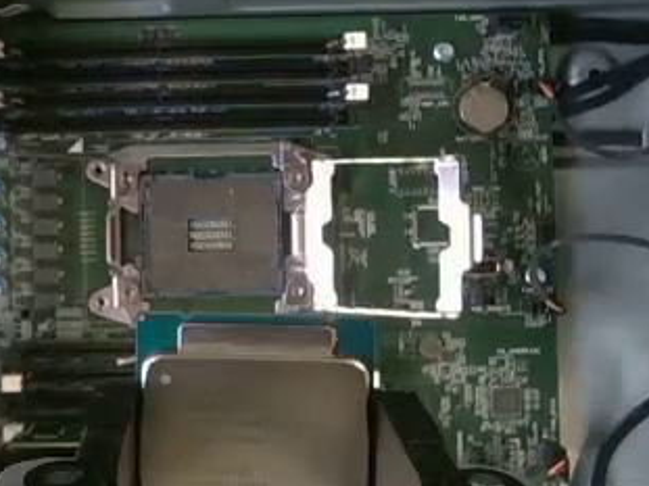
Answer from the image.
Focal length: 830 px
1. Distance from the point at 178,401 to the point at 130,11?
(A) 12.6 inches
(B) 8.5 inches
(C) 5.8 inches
B
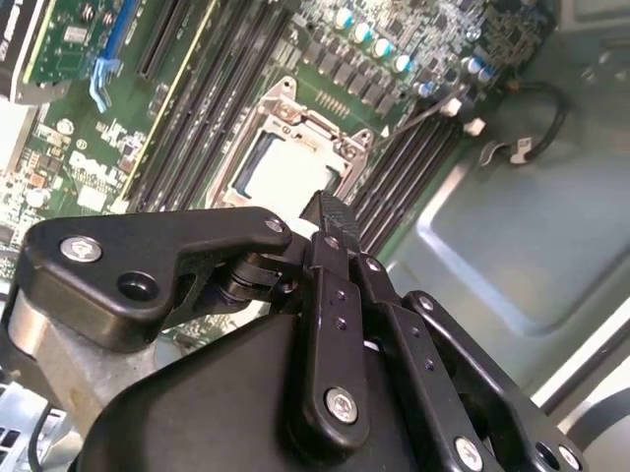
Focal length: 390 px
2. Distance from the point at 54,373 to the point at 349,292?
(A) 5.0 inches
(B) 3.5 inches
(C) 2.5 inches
C
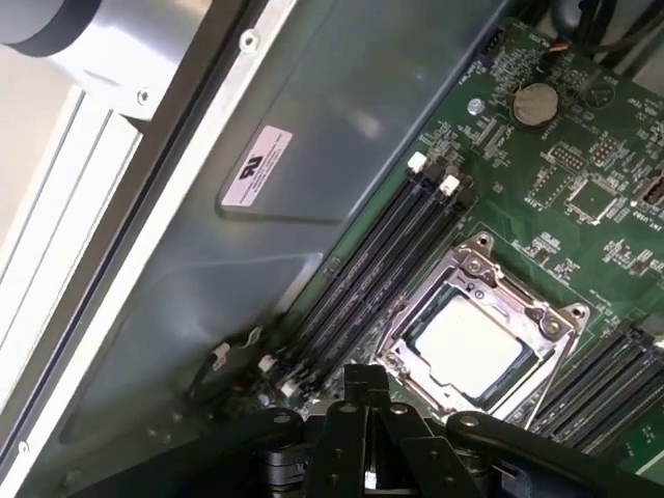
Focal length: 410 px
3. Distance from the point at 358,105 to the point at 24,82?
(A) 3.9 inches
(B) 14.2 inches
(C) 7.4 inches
B
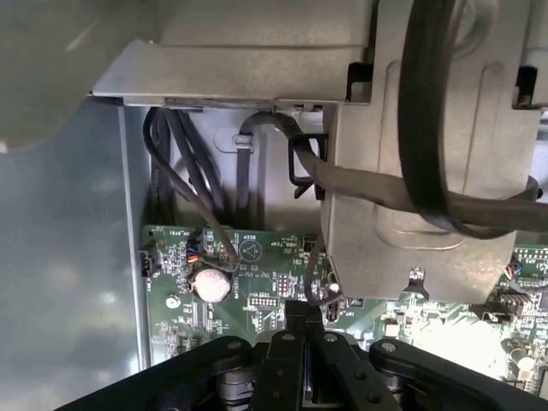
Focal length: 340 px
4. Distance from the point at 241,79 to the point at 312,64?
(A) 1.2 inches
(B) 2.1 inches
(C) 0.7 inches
C
